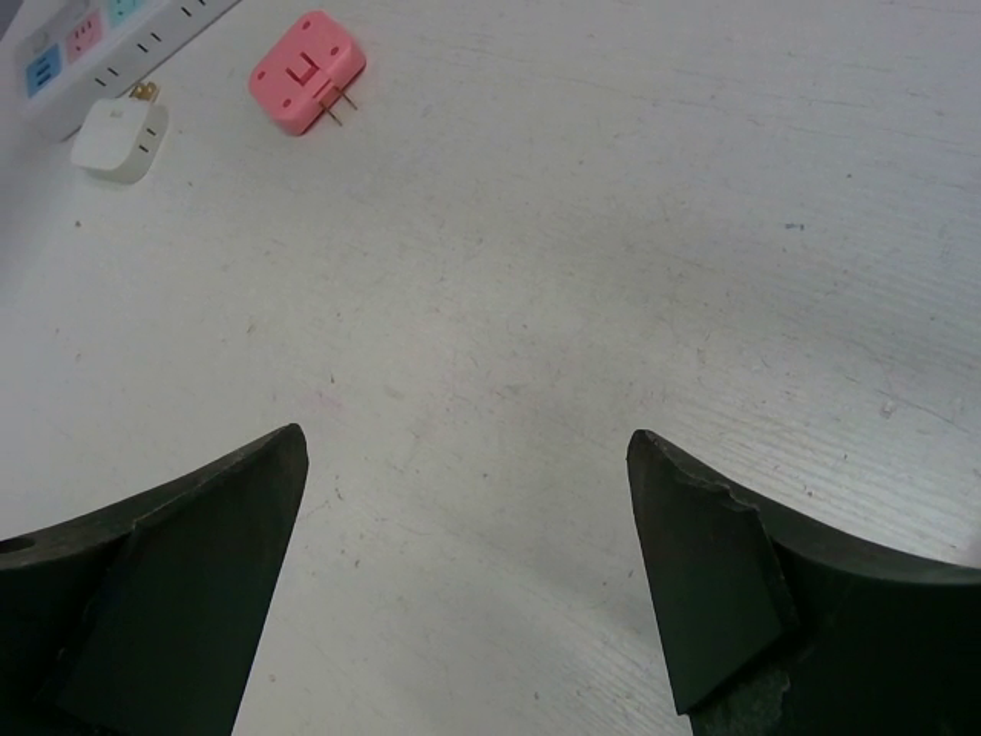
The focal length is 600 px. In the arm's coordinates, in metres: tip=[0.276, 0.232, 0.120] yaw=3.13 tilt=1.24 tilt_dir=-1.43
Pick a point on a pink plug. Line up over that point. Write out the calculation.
Pink plug: at (308, 69)
Spot straight below the gripper: (575, 495)
Gap right in the picture ≈ -0.140 m
Gap up in the picture ≈ 0.242 m
Picture right, in the arm's axes = (cos(yaw), sin(yaw)) = (cos(3.13), sin(3.13)) = (-1.000, 0.012)
Picture up, in the arm's axes = (-sin(yaw), cos(yaw)) = (-0.012, -1.000)
Move = gap right * picture right + gap up * picture up = -0.140 * (-1.000, 0.012) + 0.242 * (-0.012, -1.000) = (0.137, -0.244) m
New position = tip + move = (0.276, 0.232) + (0.137, -0.244) = (0.413, -0.012) m
Length of the move = sqrt(0.137^2 + (-0.244)^2) = 0.280 m
Lined up to begin with (within 0.02 m)? 0.280 >= 0.02, so no
